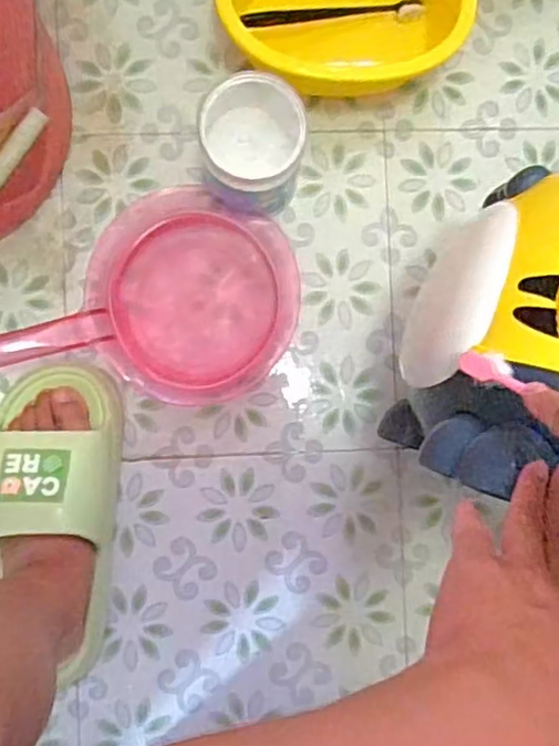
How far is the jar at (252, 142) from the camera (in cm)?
57.5
